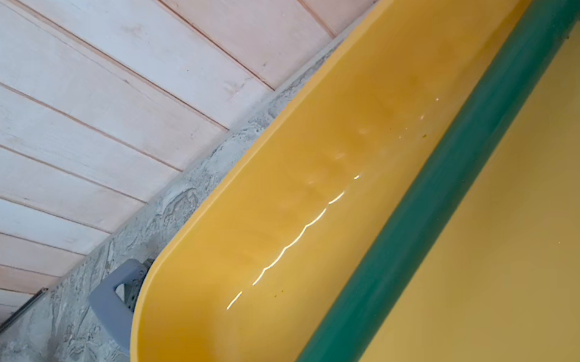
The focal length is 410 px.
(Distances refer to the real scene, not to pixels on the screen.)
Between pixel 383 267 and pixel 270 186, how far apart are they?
94 millimetres

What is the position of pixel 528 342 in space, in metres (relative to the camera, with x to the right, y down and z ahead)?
(0.106, 0.067, 0.186)

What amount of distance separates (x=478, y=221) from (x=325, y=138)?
92mm

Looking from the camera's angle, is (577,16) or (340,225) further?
(340,225)

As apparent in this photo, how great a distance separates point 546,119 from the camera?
0.208 m

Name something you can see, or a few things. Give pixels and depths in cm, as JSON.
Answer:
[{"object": "hoe", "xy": [407, 227], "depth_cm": 18.4}]

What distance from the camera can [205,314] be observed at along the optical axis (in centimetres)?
28.7

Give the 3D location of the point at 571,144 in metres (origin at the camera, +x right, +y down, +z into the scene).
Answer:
(0.132, -0.016, 0.198)

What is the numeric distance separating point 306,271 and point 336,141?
0.279 feet

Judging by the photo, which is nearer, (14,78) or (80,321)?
(14,78)

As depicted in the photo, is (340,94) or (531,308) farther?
(340,94)

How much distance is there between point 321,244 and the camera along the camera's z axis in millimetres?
271

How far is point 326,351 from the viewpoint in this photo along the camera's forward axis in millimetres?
173

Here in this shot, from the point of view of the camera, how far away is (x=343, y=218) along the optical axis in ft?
0.871

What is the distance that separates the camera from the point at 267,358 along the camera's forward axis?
0.273 meters

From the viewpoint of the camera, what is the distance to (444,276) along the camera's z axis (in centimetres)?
21.7

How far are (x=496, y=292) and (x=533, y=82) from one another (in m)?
0.094

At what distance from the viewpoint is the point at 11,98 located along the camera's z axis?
342mm
